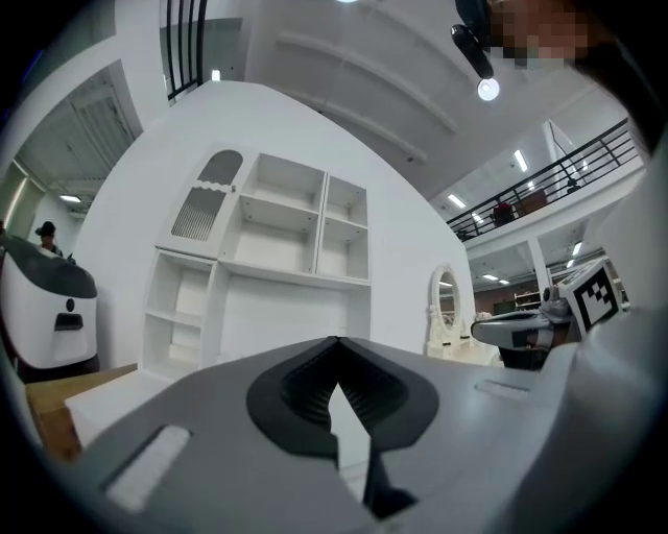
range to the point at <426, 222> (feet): 5.1
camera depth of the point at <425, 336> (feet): 3.7
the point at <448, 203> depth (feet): 16.3
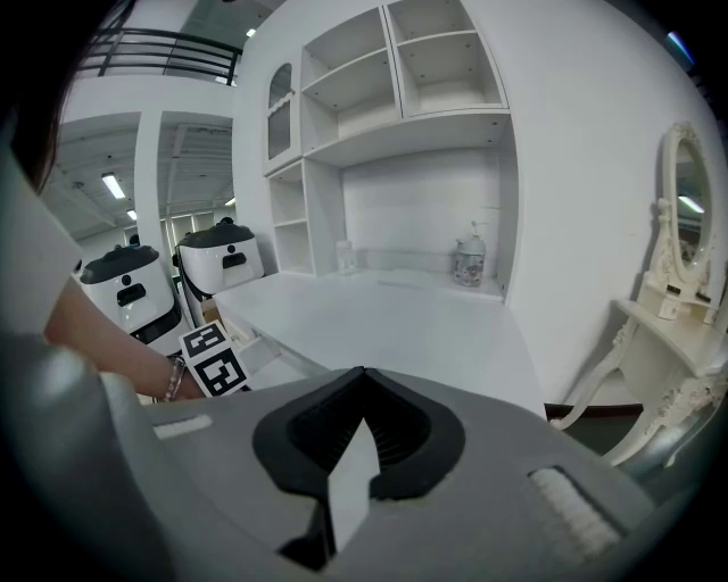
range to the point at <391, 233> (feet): 2.4
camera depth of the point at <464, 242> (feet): 1.5
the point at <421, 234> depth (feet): 2.2
